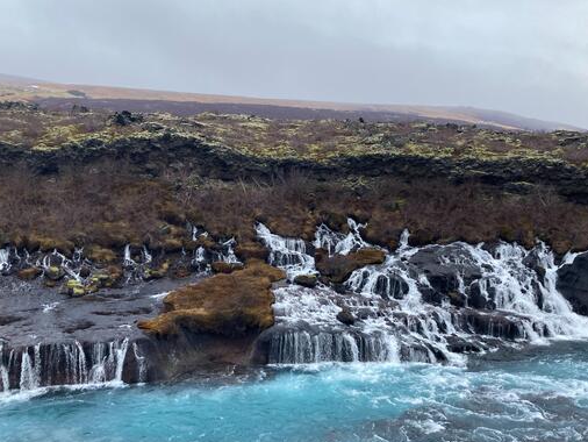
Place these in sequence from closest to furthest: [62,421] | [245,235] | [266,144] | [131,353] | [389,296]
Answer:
[62,421], [131,353], [389,296], [245,235], [266,144]

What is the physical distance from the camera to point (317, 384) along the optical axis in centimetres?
2683

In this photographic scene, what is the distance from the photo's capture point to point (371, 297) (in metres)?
36.4

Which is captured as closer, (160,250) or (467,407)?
(467,407)

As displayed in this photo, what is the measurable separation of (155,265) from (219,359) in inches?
508

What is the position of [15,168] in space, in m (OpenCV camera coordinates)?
(-24.70, -4.65, 48.88)

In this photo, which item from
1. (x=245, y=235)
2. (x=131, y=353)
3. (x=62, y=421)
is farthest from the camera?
(x=245, y=235)

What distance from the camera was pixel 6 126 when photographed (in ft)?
180

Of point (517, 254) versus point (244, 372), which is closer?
point (244, 372)

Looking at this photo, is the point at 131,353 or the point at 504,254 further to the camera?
the point at 504,254

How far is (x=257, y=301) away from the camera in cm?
3252

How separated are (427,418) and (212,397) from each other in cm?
1004

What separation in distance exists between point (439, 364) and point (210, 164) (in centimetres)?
3115

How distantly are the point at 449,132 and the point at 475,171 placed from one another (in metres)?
16.6

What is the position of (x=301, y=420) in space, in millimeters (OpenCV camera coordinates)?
(332, 8656, 22855)

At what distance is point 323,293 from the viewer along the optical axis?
36.4 m

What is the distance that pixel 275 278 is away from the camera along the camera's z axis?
38131 millimetres

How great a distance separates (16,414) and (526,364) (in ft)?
84.3

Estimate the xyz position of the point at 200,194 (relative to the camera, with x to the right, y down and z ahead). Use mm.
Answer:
(-8311, -2298, 48307)

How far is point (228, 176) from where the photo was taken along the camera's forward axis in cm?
5187

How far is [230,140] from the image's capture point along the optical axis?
188 feet

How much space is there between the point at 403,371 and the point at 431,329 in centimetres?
529

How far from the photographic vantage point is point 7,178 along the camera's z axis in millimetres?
47261
